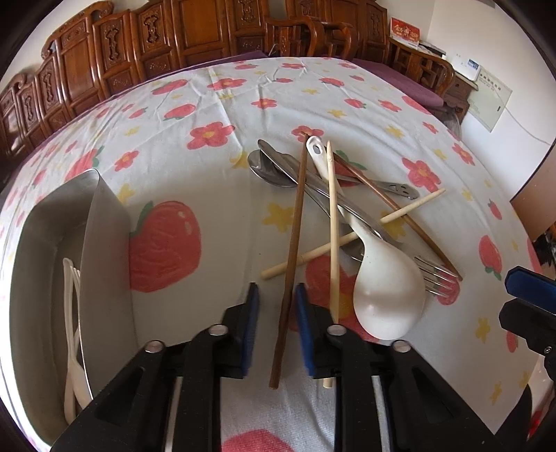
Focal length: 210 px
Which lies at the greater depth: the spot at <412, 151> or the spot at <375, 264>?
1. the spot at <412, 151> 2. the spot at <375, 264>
1
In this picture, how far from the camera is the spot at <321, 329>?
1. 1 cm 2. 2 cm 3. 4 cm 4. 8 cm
4
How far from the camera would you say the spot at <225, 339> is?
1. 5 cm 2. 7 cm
2
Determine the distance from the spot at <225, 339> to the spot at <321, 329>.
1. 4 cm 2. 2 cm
1
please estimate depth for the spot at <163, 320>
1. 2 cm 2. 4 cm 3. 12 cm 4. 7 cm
3
